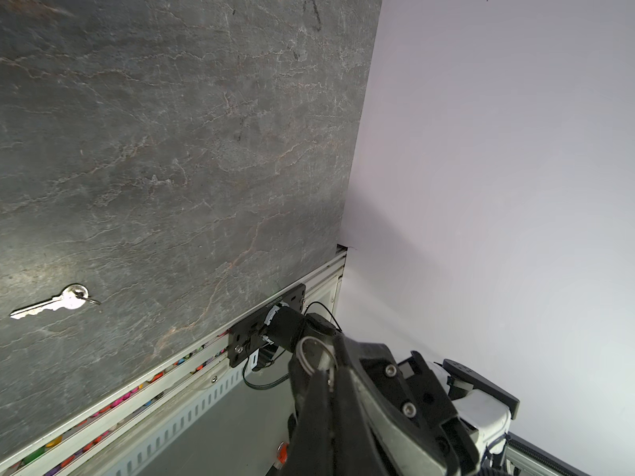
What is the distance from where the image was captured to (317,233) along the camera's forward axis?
0.566 metres

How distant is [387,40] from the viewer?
581mm

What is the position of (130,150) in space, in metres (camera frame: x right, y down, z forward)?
(-0.157, -0.069, 0.229)

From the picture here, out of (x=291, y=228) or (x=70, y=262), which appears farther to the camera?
(x=291, y=228)

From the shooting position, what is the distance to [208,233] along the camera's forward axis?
0.322 metres

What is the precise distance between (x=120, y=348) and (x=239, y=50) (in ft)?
1.020

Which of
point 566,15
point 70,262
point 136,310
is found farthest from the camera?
point 566,15

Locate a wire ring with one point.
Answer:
[313, 352]

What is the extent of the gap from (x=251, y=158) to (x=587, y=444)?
85.9 cm

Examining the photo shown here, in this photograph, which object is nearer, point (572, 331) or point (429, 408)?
point (429, 408)

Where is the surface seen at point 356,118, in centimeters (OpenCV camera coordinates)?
(8.6, -24.2, 57.5)

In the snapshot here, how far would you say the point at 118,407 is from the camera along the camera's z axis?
0.289 meters

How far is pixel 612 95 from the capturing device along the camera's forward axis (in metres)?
0.438

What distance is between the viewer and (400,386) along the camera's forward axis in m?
0.156

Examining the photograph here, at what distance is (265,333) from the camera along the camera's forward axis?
47.7 cm

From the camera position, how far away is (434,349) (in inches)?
26.92

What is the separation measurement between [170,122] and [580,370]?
32.20 inches

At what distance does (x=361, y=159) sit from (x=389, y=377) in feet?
1.903
